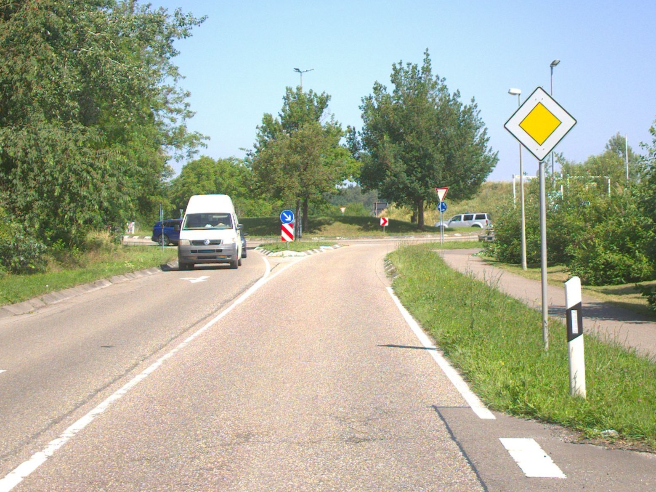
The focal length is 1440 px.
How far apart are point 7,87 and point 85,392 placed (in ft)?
88.3

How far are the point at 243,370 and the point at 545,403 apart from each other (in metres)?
4.16

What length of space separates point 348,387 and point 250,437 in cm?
285

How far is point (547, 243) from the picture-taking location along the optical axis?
173 feet

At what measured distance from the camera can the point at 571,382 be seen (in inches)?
475

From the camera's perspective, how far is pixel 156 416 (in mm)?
11202

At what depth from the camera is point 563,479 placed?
8543 millimetres

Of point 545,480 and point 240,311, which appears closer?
point 545,480

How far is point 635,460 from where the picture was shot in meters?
9.26

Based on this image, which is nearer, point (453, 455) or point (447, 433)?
point (453, 455)

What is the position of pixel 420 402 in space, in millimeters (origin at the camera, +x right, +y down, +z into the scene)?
(757, 1272, 11788)

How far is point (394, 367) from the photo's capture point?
569 inches

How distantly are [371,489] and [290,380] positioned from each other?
17.4ft

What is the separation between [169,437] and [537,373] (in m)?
3.60

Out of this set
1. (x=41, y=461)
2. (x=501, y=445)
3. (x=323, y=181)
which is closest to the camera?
(x=41, y=461)

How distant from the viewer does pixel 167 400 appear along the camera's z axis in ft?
39.3

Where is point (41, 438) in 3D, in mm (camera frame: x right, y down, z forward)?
(-1976, 1320, 9949)

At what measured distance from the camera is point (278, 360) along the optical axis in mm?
15234

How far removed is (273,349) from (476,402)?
5081mm

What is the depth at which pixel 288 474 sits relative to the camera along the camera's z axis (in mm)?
8528

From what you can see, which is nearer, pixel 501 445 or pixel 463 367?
pixel 501 445

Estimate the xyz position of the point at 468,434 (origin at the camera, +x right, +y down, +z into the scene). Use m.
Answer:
(1.00, 1.32, 10.20)

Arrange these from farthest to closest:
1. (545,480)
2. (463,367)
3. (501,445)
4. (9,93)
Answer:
(9,93) > (463,367) > (501,445) > (545,480)
